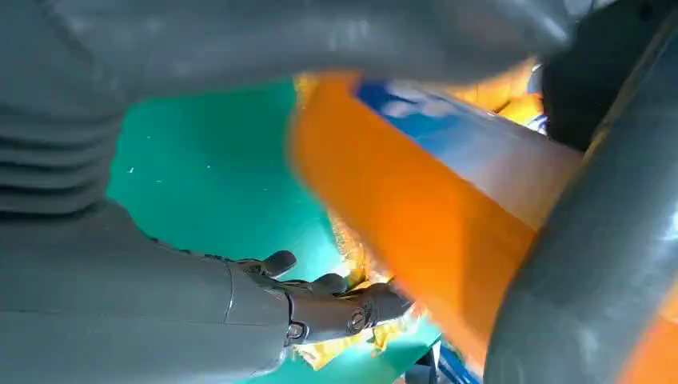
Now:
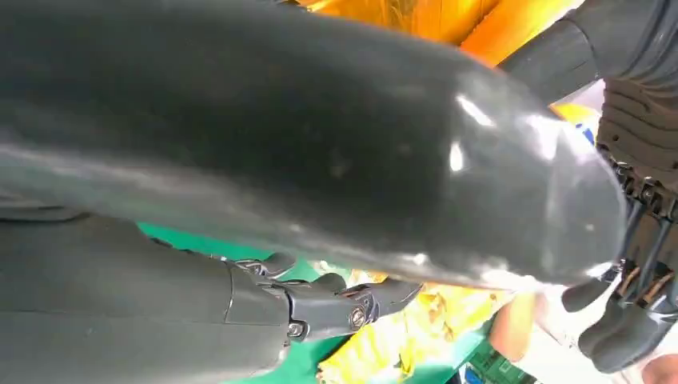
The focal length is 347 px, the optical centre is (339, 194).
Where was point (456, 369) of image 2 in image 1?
[429, 346]
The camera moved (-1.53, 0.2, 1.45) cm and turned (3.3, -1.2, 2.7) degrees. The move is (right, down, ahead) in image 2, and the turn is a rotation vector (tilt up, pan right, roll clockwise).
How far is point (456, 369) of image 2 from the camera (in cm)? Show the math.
Same point in image 1: (429, 346)
Lens distortion: small
Corrected for the turn = (429, 346) rotated by (-3.3, 1.2, -2.7) degrees = (447, 367)
Shift in x = 447 - 456 = -9 px, too small to triangulate
Depth: about 80.7 cm
